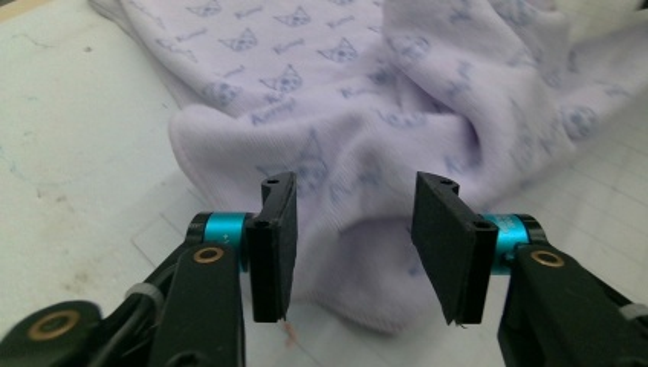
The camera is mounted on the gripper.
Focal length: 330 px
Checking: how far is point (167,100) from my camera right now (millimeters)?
roughly 232 millimeters
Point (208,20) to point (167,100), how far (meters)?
roughly 0.098 meters
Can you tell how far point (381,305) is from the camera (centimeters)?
roughly 14.5 centimeters
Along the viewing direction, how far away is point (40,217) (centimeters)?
roughly 18.2 centimeters
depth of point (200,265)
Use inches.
roughly 2.6 inches
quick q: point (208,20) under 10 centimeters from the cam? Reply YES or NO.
NO
